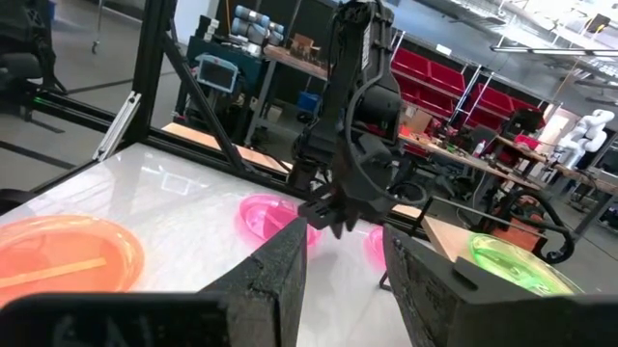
- Give the two-axis move, ignoring depth, that centers the gripper on the translucent orange plate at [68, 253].
[1] 282 millimetres to the right, 148 millimetres up
[2] 282 millimetres to the left, 148 millimetres down
[3] 282 millimetres to the left, 148 millimetres up
[4] 282 millimetres to the right, 148 millimetres down
- 2
- Give the depth of the translucent orange plate relative to the camera.
[1] 619 millimetres
[2] 345 millimetres
[3] 107 millimetres
[4] 192 millimetres
- 2
